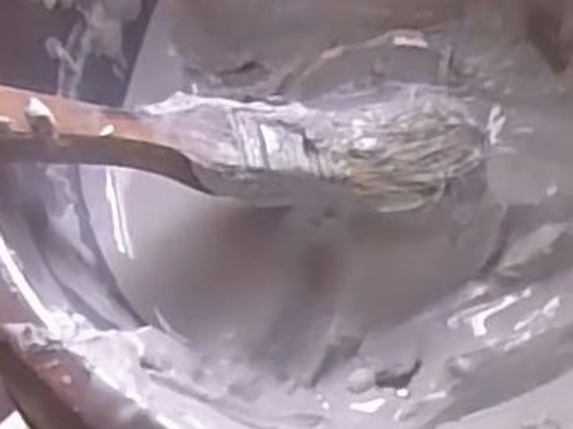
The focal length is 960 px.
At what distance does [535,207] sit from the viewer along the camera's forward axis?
251 mm

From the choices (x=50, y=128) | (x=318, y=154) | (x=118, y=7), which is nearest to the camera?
(x=50, y=128)

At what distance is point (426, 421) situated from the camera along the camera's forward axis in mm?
226

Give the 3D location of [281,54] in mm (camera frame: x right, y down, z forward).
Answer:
(-1, -46, 277)

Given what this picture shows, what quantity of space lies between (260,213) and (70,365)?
0.075 meters

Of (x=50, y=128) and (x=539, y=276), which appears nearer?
(x=50, y=128)

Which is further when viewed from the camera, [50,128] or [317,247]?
[317,247]

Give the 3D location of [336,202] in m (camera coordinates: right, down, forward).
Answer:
(0.012, -0.003, 0.233)

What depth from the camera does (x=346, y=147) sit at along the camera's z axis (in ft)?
0.772

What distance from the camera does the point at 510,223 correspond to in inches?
9.80

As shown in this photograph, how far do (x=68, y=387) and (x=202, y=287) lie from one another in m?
0.061

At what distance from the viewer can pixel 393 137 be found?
0.242 m

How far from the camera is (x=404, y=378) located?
0.239 metres

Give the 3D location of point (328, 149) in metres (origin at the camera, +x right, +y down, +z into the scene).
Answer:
(0.010, -0.016, 0.232)

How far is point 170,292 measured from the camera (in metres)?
0.241

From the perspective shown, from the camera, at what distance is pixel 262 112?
0.231m

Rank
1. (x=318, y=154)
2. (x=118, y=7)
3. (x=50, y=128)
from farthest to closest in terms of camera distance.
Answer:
(x=118, y=7), (x=318, y=154), (x=50, y=128)

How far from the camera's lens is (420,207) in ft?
0.784

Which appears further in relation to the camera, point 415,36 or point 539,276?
point 415,36

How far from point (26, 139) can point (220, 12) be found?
0.092 meters

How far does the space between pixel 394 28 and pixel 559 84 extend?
0.049m

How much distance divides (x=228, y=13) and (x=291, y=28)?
0.019 meters
